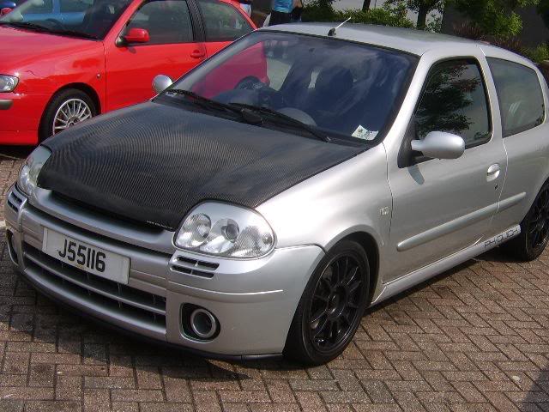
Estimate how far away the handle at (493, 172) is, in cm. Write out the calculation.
Endpoints: (493, 164), (493, 180)
True span ~ 9.1 cm
Span in the image = 180 - 164 = 16 px
Focal length ~ 730 px
Distance = focal length * true span / span in the image = 730 * 9.1 / 16 = 415.2 cm
